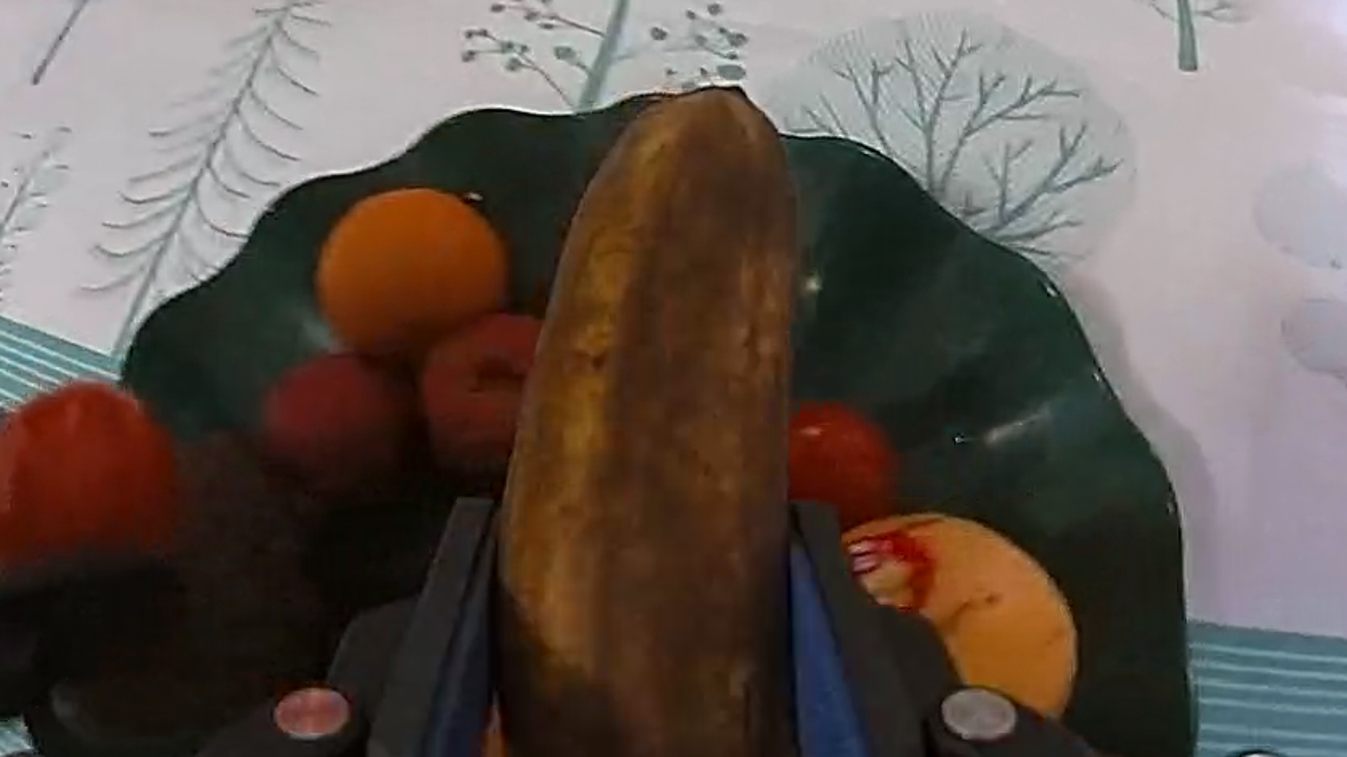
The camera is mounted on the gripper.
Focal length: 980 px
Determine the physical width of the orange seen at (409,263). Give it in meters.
About 0.040 m.

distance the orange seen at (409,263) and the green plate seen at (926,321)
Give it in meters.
About 0.105 m.

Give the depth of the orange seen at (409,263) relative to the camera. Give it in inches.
About 7.7 in.

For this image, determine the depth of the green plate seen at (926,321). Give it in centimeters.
About 19.2 cm.

